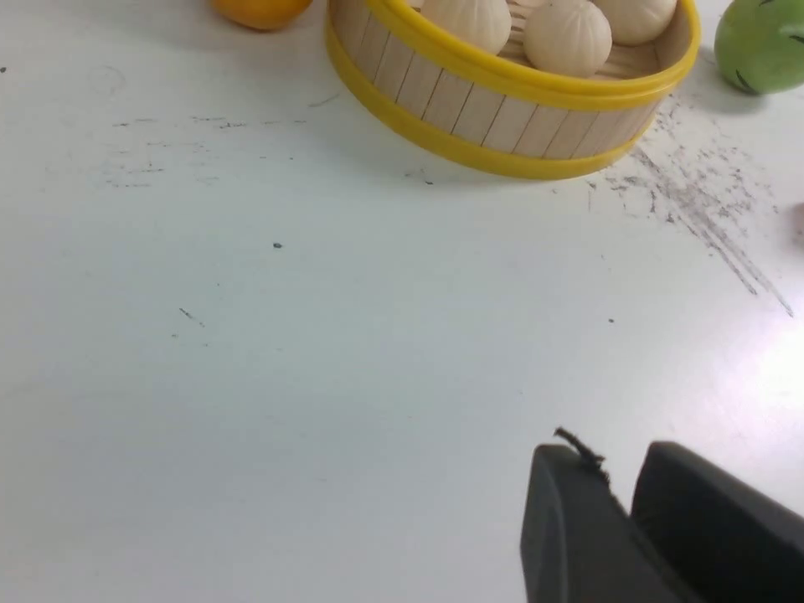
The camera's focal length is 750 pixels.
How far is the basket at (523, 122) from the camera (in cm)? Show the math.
Real span ≈ 18.1 cm
Edges: (349, 89), (672, 89)
Span in pixels = 672 - 349 = 323 px
Depth = focal length · real span / span in pixels = 750 · 18.1 / 323 = 42.0 cm
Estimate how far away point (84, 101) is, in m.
0.403
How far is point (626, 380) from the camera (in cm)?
37.1
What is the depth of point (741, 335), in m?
0.405
